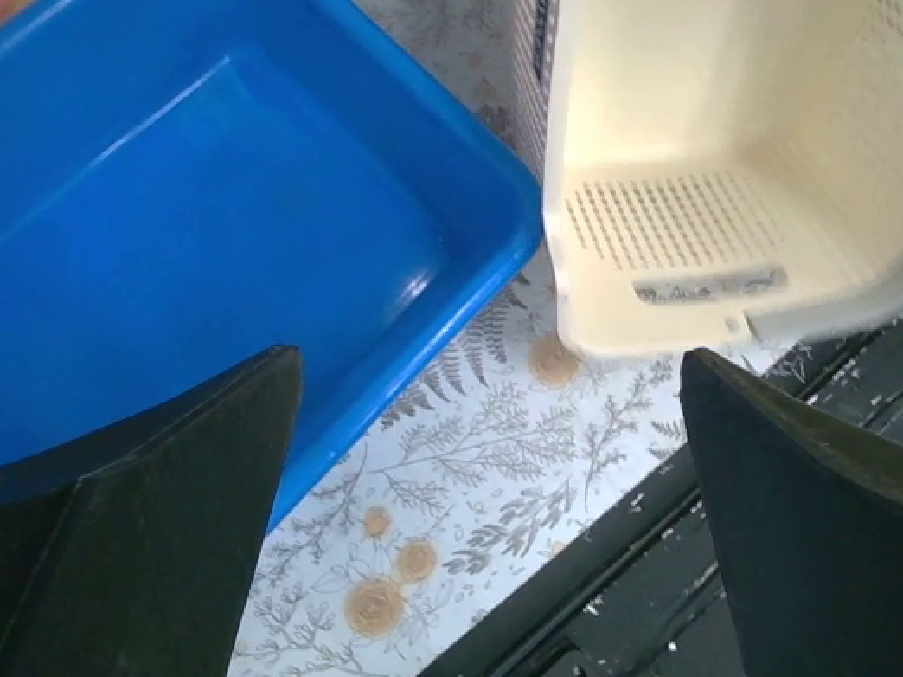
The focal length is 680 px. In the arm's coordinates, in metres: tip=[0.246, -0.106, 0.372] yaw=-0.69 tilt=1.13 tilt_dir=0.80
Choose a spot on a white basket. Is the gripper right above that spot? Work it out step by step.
White basket: at (782, 63)
Spot straight below the gripper: (413, 415)
Error right in the image ≈ 0.238 m
Error up in the image ≈ 0.233 m
Image right, in the arm's axes = (cos(yaw), sin(yaw)) = (cos(-0.69), sin(-0.69)) = (0.771, -0.637)
Image up, in the arm's axes = (-sin(yaw), cos(yaw)) = (0.637, 0.771)
Move = error right · image right + error up · image up = 0.238 · (0.771, -0.637) + 0.233 · (0.637, 0.771) = (0.332, 0.028) m
Target = tip + move = (0.246, -0.106) + (0.332, 0.028) = (0.578, -0.078) m
Distance to move = √(0.332² + 0.028²) = 0.333 m
Lined up (within 0.02 m)? 0.333 ≥ 0.02, so no
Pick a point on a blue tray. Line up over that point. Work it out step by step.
Blue tray: at (206, 168)
Spot straight below the gripper: (413, 415)
Error right in the image ≈ -0.160 m
Error up in the image ≈ 0.179 m
Image right, in the arm's axes = (cos(yaw), sin(yaw)) = (cos(-0.69), sin(-0.69)) = (0.771, -0.637)
Image up, in the arm's axes = (-sin(yaw), cos(yaw)) = (0.637, 0.771)
Move = error right · image right + error up · image up = -0.160 · (0.771, -0.637) + 0.179 · (0.637, 0.771) = (-0.009, 0.240) m
Target = tip + move = (0.246, -0.106) + (-0.009, 0.240) = (0.237, 0.134) m
Distance to move = √((-0.009)² + 0.240²) = 0.240 m
Lined up before moving (within 0.02 m)? 0.240 ≥ 0.02, so no
